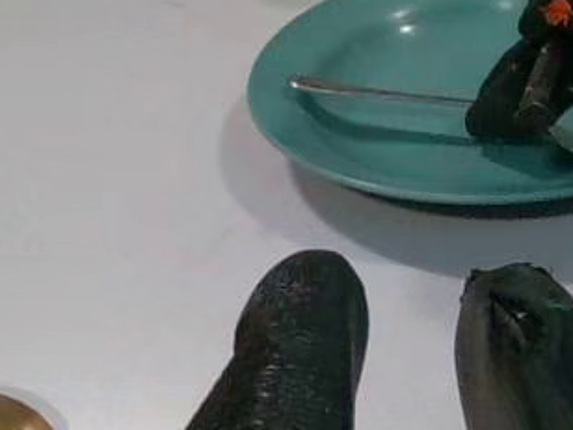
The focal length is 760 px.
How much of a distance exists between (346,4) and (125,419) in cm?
25.8

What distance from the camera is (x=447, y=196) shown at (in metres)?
0.27

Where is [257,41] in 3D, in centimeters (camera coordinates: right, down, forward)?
(-1.7, -10.3, 46.1)

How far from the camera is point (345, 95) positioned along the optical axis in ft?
1.20

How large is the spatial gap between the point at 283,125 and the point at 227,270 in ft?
0.24

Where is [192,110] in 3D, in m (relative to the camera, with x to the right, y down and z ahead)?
(-0.049, -0.055, 0.410)

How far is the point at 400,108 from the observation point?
36.3 centimetres

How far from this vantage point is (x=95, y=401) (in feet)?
0.88

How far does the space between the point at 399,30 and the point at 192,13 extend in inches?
6.50

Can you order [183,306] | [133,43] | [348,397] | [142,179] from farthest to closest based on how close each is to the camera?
[133,43]
[142,179]
[183,306]
[348,397]

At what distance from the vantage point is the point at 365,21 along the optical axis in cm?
41.4

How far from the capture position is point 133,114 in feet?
1.38

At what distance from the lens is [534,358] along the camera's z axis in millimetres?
70

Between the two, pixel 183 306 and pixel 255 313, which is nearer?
pixel 255 313

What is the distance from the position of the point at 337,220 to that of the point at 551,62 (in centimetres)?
10.6

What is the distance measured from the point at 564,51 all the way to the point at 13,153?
28.6 cm

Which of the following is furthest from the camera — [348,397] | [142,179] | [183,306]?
[142,179]

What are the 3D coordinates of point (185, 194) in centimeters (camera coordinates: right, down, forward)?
(-4.5, -0.9, 35.2)

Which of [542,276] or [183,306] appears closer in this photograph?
[542,276]

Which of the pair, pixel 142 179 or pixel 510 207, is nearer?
pixel 510 207

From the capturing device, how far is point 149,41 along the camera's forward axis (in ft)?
1.62

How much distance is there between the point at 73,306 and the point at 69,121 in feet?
0.50

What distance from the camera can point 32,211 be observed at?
0.37 metres
